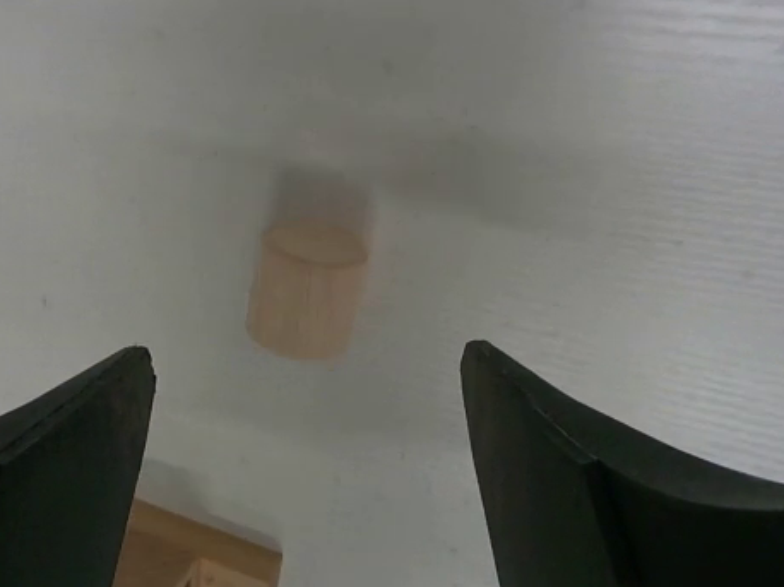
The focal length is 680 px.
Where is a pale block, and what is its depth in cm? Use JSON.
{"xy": [308, 291], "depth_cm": 18.3}
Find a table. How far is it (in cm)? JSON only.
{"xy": [635, 112], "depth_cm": 16.3}
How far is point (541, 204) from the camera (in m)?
0.18
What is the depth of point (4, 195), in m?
0.23
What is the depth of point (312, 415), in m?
0.22
